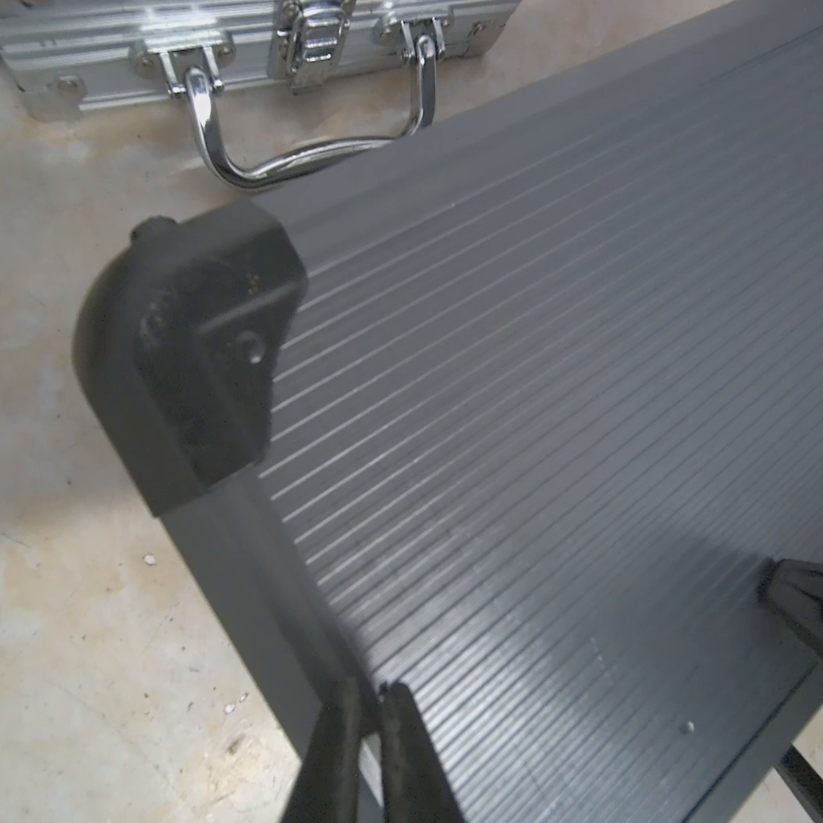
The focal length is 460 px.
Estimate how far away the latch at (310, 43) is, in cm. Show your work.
Physical size ≈ 2.6 cm
Edges: (272, 37), (342, 49)
Apparent size = √((342 - 272)² + (49 - 37)²) = 71 px
Depth = focal length · physical size / apparent size = 460 · 2.6 / 71 = 16.8 cm
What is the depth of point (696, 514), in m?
0.127
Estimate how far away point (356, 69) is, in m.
0.196
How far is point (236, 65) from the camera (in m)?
0.171
